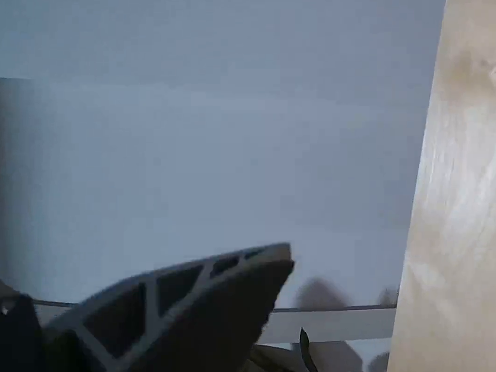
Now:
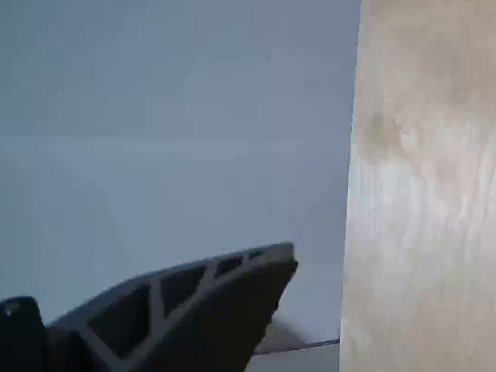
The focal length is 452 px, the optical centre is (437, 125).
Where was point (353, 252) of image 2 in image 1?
[424, 194]
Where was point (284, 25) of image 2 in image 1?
out of view
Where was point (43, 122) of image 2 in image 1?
[114, 70]
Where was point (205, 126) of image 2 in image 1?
[269, 85]
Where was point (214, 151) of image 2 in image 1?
[274, 111]
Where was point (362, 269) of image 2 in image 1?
[434, 209]
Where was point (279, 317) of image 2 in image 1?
[322, 276]
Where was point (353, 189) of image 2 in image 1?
[430, 134]
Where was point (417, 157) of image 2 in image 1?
out of view
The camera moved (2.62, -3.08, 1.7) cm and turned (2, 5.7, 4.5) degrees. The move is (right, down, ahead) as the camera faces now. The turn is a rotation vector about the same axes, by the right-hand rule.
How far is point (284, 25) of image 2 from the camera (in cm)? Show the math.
Same point in image 1: out of view, so can't triangulate
Estimated depth: about 125.0 cm
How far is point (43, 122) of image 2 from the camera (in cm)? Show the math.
Same point in image 1: (114, 70)
Lens distortion: too large to triangulate
Estimated depth: about 103.0 cm
